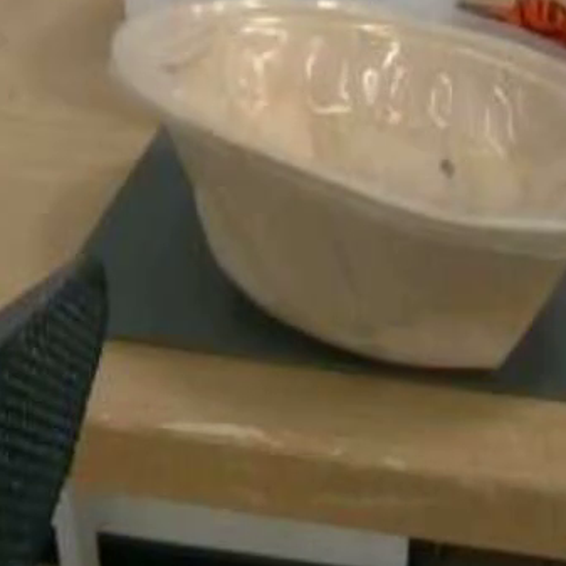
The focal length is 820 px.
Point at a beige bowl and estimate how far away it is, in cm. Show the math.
Location: (435, 170)
Edges: (347, 348), (415, 21)
Apparent span = √((415 − 347)² + (348 − 21)²) = 334 px
Real span ≈ 12.1 cm
Depth = focal length × real span ÷ apparent span = 820 × 12.1 ÷ 334 = 29.7 cm
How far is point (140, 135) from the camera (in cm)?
39.8
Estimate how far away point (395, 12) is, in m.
0.345
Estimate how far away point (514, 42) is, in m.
0.325
